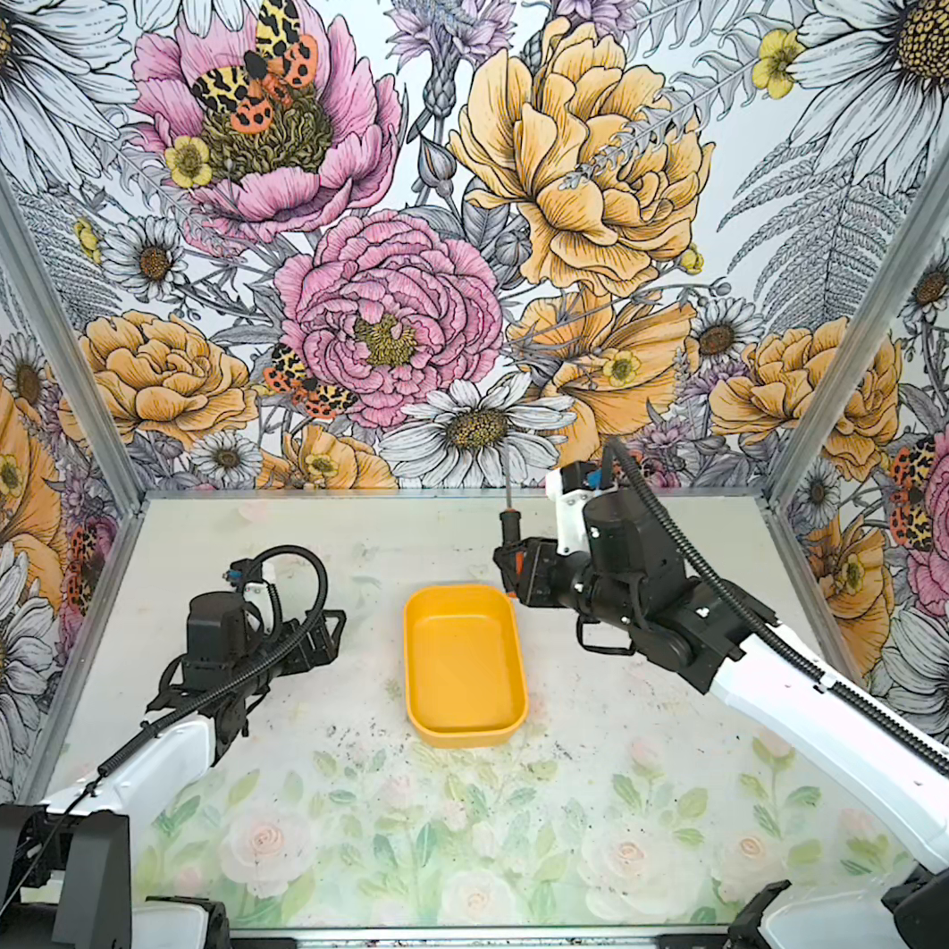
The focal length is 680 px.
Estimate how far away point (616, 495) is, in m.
0.585
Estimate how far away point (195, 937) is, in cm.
63.2
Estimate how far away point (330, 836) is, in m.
0.859
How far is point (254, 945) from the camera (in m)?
0.770
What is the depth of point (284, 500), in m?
1.251
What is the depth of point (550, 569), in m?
0.668
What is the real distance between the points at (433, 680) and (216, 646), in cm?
38.2
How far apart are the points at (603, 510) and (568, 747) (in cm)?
47.3
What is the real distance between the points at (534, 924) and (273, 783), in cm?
37.0
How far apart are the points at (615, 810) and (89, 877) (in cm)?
64.9
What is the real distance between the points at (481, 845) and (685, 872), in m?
0.250
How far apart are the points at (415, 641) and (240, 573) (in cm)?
33.3
